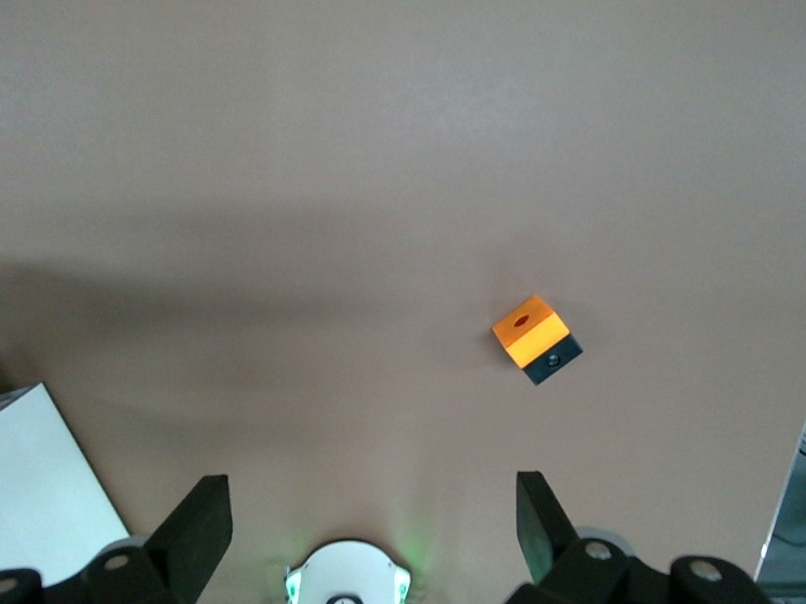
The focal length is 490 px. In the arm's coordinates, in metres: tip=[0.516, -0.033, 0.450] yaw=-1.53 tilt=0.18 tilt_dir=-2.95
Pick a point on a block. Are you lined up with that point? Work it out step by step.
Block: pixel (533, 334)
Going straight down, the gripper lands at: (382, 246)
Offset right in the image: about 0.173 m
Offset up in the image: about -0.094 m
Image right, in the arm's axes = (cos(yaw), sin(yaw)) = (cos(-1.53), sin(-1.53)) = (0.041, -0.999)
Image up, in the arm's axes = (-sin(yaw), cos(yaw)) = (0.999, 0.041)
Move = offset right * image right + offset up * image up = 0.173 * (0.041, -0.999) + (-0.094) * (0.999, 0.041) = (-0.087, -0.177) m
Goal = tip + move = (0.516, -0.033) + (-0.087, -0.177) = (0.429, -0.210) m
Distance to move = sqrt((-0.087)^2 + (-0.177)^2) = 0.197 m
Lined up (within 0.02 m)? 0.197 >= 0.02, so no
